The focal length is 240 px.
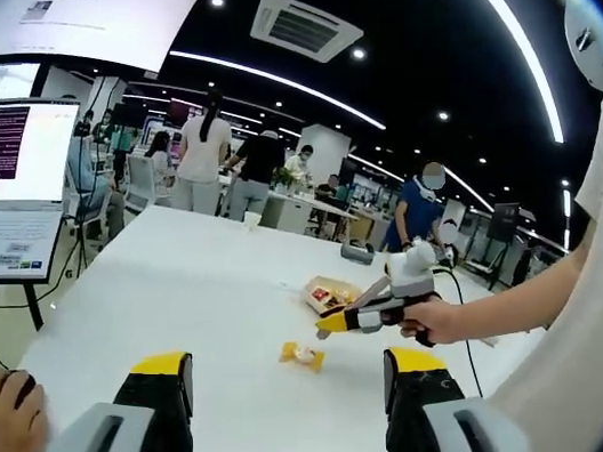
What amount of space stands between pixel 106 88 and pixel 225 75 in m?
2.931

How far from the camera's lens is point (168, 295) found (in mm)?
410

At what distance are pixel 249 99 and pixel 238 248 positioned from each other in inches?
219.31

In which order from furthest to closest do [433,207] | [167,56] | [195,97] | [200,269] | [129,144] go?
[195,97]
[129,144]
[433,207]
[200,269]
[167,56]

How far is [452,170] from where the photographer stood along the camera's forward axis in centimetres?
483.4

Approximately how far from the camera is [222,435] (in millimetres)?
183

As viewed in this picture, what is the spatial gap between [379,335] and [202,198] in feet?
5.823

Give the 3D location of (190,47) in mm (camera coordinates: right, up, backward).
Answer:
(-1612, 2778, -2646)

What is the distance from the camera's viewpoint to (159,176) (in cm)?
193.0

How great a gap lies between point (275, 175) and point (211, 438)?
3.409m

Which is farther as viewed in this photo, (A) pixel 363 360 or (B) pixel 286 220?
(B) pixel 286 220

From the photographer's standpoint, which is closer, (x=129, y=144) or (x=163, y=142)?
(x=163, y=142)

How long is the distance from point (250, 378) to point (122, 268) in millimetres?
373

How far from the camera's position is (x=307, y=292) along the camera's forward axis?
0.560 m

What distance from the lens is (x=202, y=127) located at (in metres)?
1.691

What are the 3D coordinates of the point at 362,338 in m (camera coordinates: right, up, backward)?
(0.140, -0.247, -0.485)

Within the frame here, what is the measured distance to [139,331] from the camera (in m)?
0.287

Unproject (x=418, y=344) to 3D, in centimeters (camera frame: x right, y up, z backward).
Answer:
(30.6, -29.4, -51.3)

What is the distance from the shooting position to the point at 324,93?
3.658 meters

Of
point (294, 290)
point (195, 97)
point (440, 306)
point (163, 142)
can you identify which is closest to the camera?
point (440, 306)

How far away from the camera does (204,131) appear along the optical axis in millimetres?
1706

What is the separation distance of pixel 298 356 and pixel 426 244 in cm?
26.6

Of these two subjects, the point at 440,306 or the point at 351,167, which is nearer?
the point at 440,306
